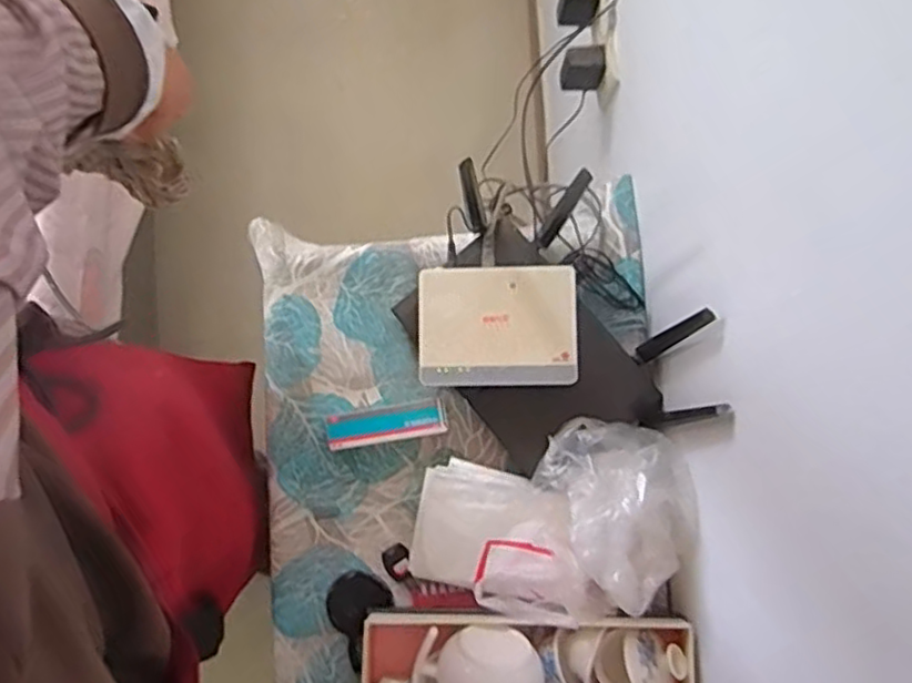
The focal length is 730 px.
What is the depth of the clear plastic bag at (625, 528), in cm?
61.8
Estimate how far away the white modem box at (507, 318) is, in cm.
64.9
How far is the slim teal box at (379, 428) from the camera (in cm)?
67.9
